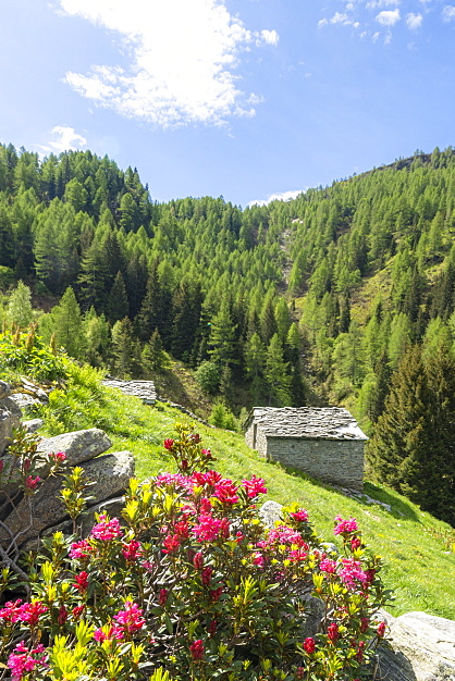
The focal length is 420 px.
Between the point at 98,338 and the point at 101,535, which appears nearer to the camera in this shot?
the point at 101,535

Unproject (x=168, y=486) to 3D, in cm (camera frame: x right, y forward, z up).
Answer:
(-67, 461, -169)

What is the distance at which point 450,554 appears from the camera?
14.4 metres

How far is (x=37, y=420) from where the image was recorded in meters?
8.37

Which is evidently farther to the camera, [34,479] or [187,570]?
[34,479]

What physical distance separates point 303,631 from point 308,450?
18.3m

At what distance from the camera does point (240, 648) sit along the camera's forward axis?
4.28 meters

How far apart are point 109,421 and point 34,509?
5.76m

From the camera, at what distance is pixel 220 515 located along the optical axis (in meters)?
4.49

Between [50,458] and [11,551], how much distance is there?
3.69 feet

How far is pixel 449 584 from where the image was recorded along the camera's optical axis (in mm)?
10223

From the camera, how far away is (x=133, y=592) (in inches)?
158

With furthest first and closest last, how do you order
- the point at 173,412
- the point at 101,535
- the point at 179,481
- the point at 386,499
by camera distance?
the point at 386,499 > the point at 173,412 > the point at 179,481 > the point at 101,535

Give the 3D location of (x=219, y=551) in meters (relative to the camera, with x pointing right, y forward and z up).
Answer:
(-0.08, 4.06, -2.16)

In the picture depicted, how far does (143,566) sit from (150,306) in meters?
77.5

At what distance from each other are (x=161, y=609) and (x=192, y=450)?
2124 mm

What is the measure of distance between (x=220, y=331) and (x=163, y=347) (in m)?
11.6

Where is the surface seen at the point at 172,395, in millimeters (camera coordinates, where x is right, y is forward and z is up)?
(-8123, 61525, -8635)

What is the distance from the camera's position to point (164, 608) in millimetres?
3646

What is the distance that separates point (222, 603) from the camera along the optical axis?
3.75 metres

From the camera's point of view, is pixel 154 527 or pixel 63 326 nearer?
pixel 154 527

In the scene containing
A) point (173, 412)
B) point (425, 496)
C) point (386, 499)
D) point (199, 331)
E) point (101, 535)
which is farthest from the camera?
point (199, 331)

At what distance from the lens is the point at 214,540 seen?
159 inches
